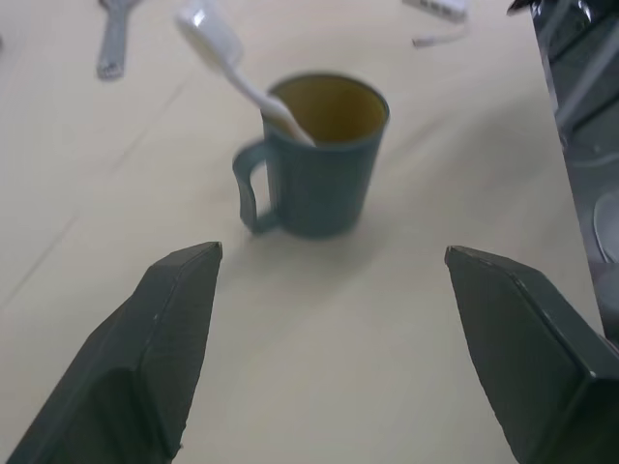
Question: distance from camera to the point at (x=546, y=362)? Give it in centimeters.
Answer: 6.3 centimeters

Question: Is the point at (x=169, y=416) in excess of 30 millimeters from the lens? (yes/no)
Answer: yes

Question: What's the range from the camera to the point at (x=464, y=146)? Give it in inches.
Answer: 14.8 inches

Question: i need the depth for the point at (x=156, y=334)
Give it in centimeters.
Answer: 6.2 centimeters

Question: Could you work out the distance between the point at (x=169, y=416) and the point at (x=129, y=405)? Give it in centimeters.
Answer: 0.9 centimeters

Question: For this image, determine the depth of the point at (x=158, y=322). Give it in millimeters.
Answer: 64 millimeters

